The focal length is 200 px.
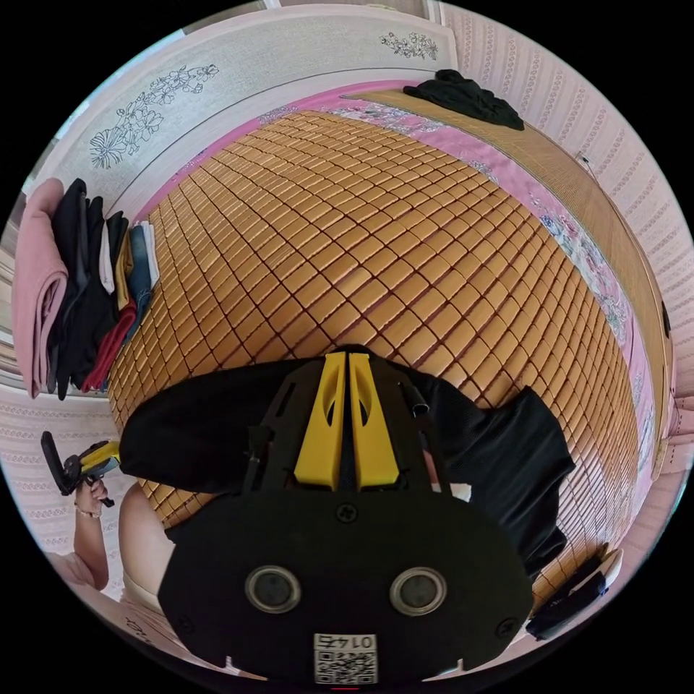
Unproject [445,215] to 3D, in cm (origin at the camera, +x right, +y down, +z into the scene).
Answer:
(12.1, -16.9, 19.7)

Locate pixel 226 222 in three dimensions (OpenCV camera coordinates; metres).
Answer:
(-0.178, -0.194, 0.230)

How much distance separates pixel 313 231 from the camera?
0.205 m

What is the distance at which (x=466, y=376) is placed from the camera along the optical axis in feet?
0.542

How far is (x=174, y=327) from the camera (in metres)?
0.205

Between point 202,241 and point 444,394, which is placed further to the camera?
point 202,241

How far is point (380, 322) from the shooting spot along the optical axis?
17.9cm

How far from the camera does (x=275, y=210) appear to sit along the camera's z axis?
0.221m

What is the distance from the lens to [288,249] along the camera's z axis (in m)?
0.204

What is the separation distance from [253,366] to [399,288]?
0.157m

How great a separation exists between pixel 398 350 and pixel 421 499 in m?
0.137

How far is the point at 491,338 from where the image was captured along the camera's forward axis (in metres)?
0.169

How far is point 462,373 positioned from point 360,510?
160 millimetres

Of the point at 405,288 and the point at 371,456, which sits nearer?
the point at 371,456

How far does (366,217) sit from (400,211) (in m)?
0.042

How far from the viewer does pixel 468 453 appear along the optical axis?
151 mm

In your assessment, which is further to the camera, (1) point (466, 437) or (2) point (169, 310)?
(2) point (169, 310)
